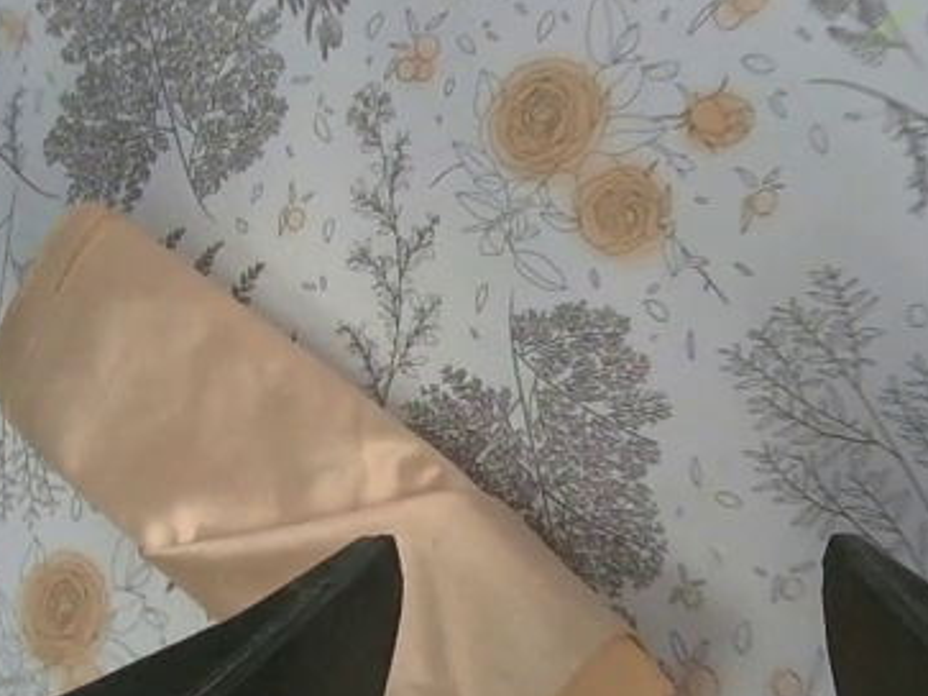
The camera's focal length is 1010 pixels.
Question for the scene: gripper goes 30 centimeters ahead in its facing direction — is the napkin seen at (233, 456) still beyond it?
Nope.
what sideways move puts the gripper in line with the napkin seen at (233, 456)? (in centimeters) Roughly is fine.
12 centimeters left to line up with the napkin seen at (233, 456).
